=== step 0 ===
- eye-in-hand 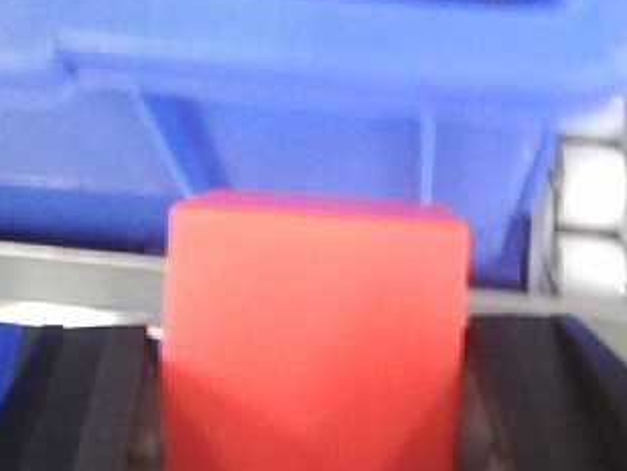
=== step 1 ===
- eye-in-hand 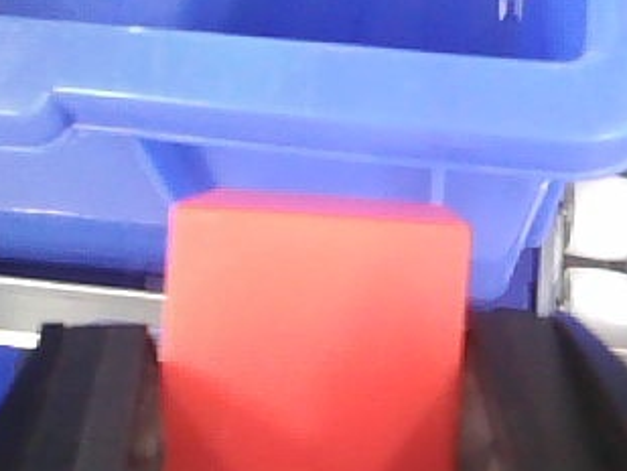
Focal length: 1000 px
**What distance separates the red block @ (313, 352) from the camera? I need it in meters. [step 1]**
0.110 metres

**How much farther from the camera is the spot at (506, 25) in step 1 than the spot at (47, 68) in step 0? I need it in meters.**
0.178 metres

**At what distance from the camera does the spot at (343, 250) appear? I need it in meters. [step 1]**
0.108 metres

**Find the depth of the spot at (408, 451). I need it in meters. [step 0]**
0.114 metres

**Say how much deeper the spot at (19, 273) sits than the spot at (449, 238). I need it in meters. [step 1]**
0.243 metres

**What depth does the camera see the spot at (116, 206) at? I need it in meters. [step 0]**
0.322 metres

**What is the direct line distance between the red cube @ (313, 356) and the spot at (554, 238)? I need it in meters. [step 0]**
0.272 metres

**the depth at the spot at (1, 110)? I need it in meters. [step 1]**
0.192 metres

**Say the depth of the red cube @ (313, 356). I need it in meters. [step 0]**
0.112 metres

